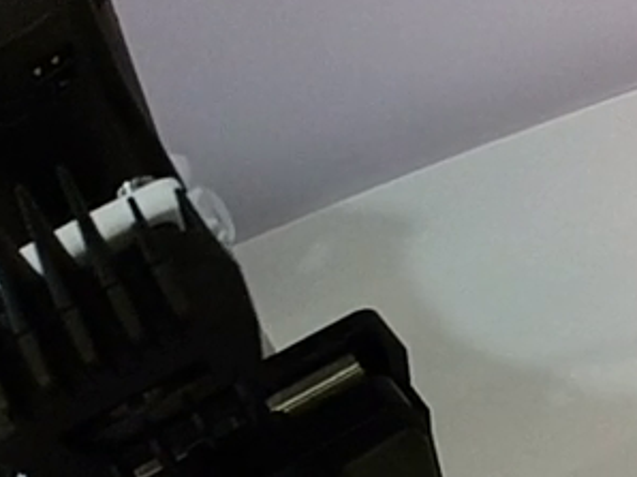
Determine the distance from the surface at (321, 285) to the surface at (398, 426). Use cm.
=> 43.5 centimeters
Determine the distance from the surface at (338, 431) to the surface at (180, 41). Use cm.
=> 52.3 centimeters
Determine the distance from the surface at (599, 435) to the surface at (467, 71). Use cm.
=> 41.2 centimeters
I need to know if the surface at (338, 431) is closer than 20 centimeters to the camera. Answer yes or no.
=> yes
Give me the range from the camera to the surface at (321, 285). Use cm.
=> 57.1 centimeters
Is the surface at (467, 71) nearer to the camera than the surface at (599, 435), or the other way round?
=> the surface at (599, 435)
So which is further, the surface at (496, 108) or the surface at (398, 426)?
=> the surface at (496, 108)
